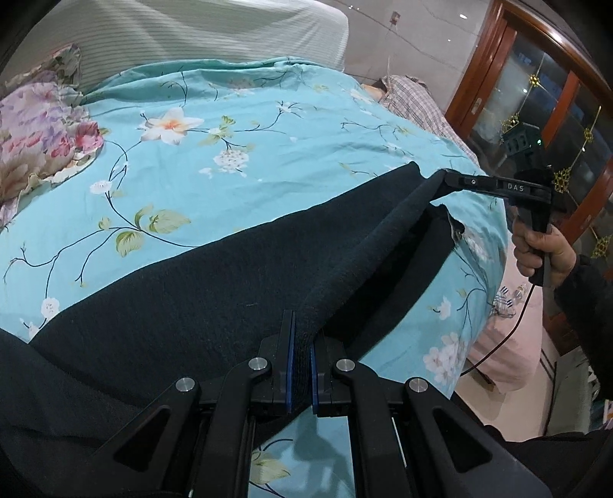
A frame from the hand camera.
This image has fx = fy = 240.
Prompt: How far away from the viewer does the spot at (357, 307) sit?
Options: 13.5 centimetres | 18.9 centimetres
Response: 18.9 centimetres

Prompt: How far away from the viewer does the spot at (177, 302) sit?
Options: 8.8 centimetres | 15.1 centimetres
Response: 15.1 centimetres

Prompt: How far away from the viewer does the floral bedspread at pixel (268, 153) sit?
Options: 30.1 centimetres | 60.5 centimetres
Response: 30.1 centimetres

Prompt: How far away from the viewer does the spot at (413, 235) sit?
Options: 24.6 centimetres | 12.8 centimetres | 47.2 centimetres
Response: 24.6 centimetres

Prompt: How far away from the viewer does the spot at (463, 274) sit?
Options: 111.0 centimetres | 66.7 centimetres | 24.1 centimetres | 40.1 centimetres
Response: 24.1 centimetres

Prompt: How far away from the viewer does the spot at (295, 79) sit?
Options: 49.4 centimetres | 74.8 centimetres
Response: 49.4 centimetres

